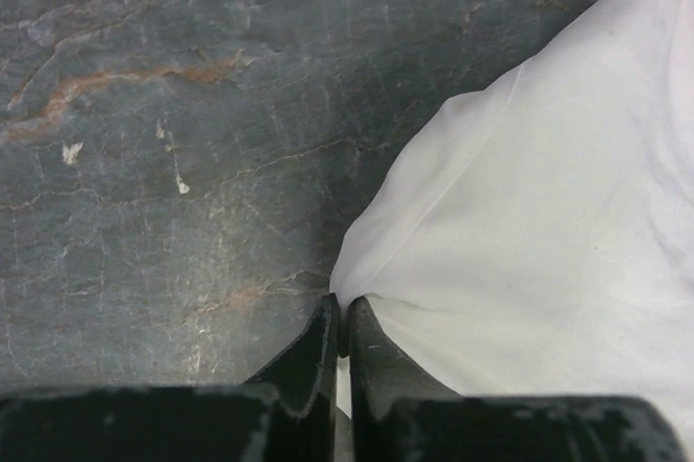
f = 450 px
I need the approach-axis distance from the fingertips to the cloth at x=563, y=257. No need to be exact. To be level with the cloth, the gripper must still advance 53 mm.
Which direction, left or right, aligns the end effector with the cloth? In this image, the cloth sits on the gripper's right.
